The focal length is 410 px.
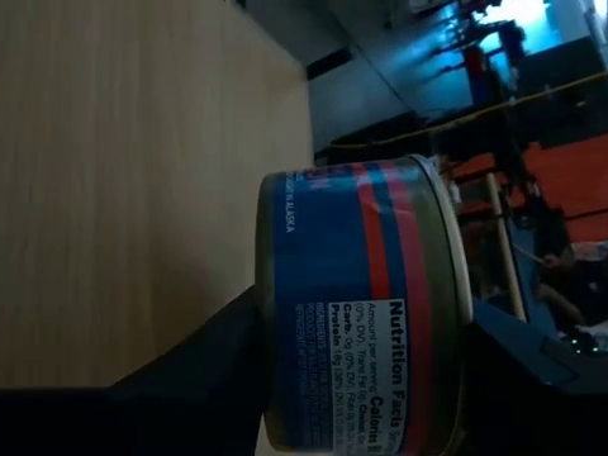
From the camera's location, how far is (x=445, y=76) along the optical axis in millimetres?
3206

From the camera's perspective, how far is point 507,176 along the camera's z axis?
2.728m

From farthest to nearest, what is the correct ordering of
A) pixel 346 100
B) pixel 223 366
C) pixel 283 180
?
1. pixel 346 100
2. pixel 283 180
3. pixel 223 366

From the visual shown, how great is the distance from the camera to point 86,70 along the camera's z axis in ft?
0.423

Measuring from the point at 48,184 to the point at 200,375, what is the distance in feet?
0.270

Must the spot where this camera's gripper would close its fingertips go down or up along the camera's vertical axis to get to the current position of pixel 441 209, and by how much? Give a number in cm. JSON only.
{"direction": "up", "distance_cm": 2.3}

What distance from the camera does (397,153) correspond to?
89.54 inches

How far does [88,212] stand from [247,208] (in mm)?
73

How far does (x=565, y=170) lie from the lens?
112.30 inches

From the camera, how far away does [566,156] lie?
9.312 ft

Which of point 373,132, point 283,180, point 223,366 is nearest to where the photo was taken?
point 223,366

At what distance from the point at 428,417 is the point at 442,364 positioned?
0.012 meters

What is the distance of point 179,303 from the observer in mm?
141

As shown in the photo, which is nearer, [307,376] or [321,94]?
[307,376]

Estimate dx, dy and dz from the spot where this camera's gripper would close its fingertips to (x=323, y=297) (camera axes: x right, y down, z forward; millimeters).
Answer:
(-8, -6, -28)

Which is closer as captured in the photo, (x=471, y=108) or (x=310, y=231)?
(x=310, y=231)

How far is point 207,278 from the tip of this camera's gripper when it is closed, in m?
0.066

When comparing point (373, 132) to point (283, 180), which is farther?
point (373, 132)

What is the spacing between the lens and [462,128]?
9.133ft

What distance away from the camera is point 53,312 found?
0.107 meters

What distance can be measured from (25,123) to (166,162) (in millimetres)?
46

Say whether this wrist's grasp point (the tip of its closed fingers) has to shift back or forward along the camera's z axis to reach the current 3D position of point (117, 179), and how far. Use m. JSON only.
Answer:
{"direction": "forward", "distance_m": 0.022}

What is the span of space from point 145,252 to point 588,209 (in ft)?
11.180

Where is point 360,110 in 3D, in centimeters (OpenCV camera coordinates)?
(38.9, -80.6, 283.8)

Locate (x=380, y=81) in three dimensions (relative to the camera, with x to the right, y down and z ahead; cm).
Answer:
(62.0, -118.1, 332.2)

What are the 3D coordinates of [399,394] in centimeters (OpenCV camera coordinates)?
(1.9, 3.3, 8.2)

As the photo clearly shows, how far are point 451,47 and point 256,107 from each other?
354.6 cm
